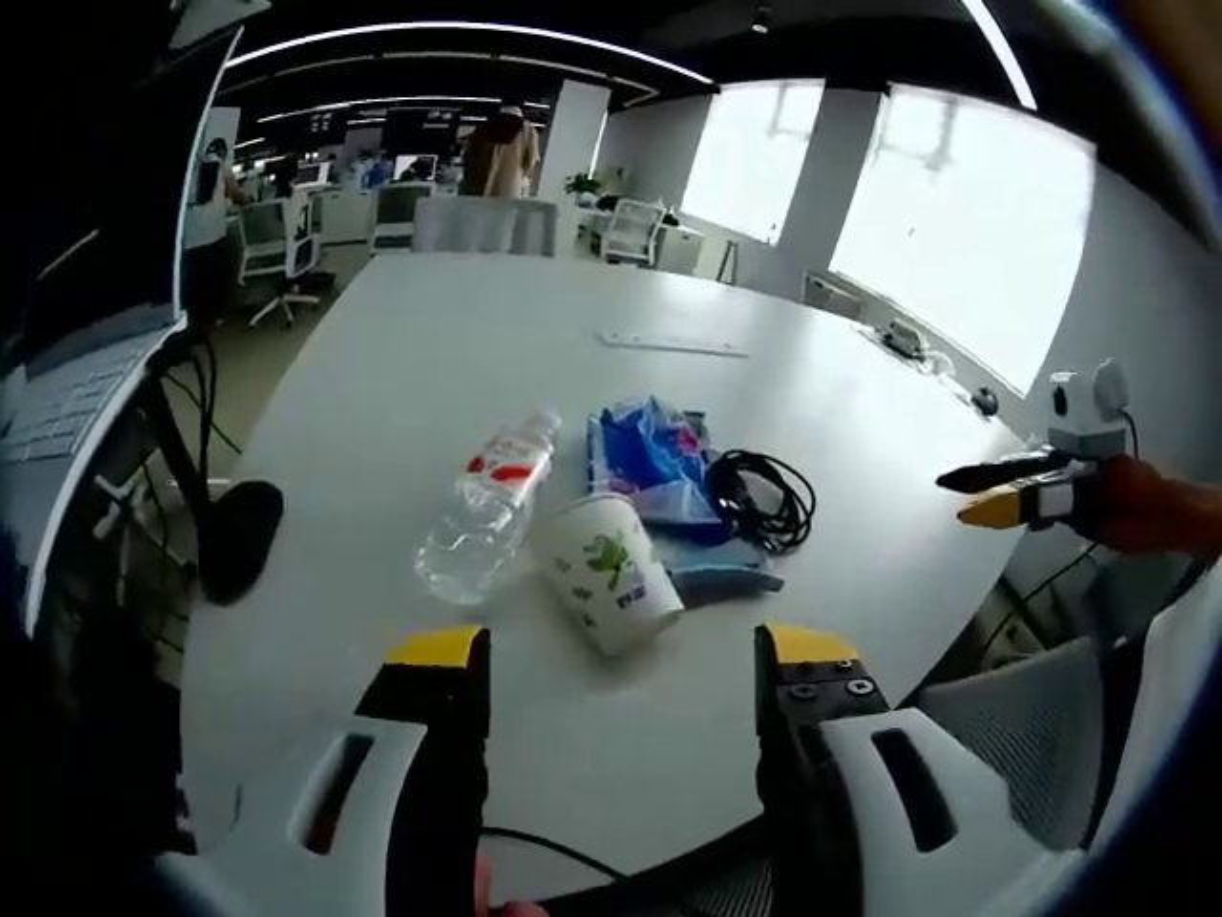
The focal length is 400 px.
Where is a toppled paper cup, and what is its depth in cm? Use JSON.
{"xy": [608, 570], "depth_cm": 20.8}
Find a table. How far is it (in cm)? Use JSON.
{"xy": [478, 346], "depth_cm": 49.6}
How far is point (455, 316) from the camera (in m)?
0.57
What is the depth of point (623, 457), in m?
0.33
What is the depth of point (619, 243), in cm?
315.7
